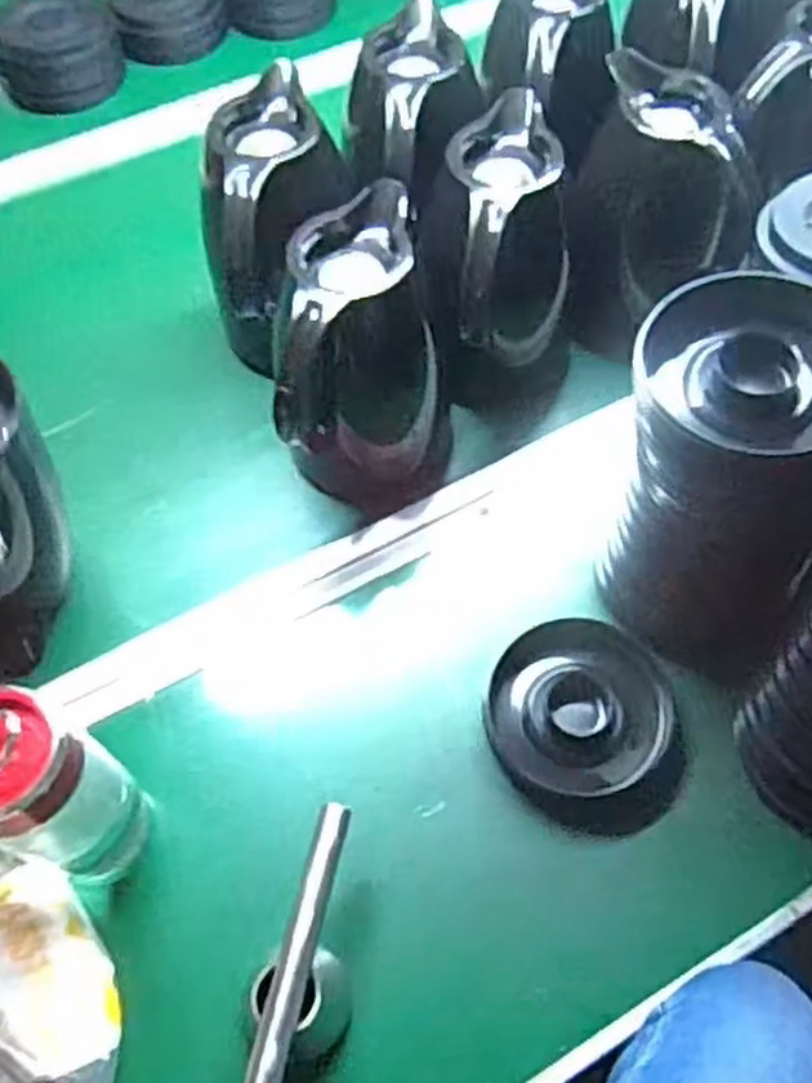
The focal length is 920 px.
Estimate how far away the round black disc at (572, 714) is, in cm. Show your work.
Endpoints: (583, 617), (583, 835)
Actual size ≈ 14.3 cm
Apparent size = 835 − 617 = 218 px
Distance from the camera = focal length × actual size / apparent size = 920 × 14.3 / 218 = 60.3 cm
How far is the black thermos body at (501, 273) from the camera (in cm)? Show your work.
Endpoints: (503, 91), (516, 420)
Actual size ≈ 25.2 cm
Apparent size = √((516 − 503)² + (420 − 91)²) = 329 px
Distance from the camera = focal length × actual size / apparent size = 920 × 25.2 / 329 = 70.5 cm
